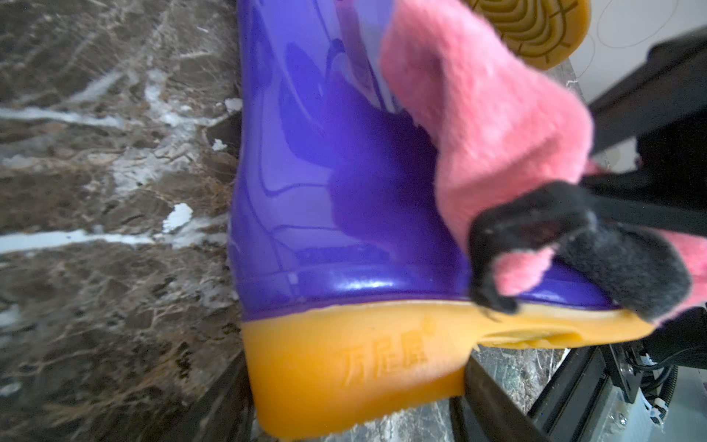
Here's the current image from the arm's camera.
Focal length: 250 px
Give the distance from the end effector fingertips to the yellow heel block located at (344, 364).
Answer: roughly 3.2 centimeters
